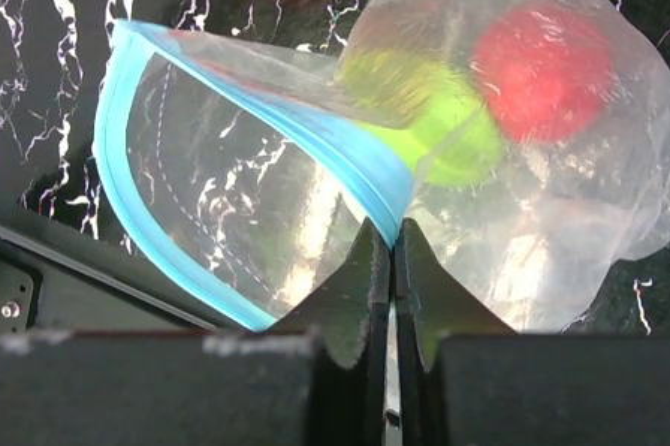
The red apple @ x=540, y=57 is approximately 8 cm in width.
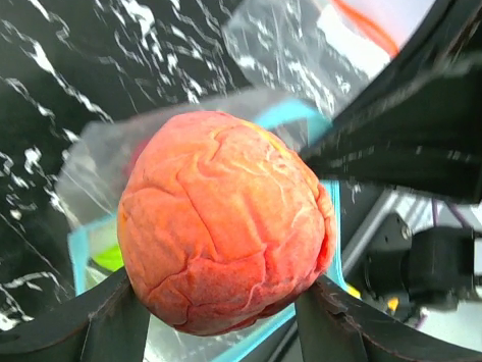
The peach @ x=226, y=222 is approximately 6 cm in width.
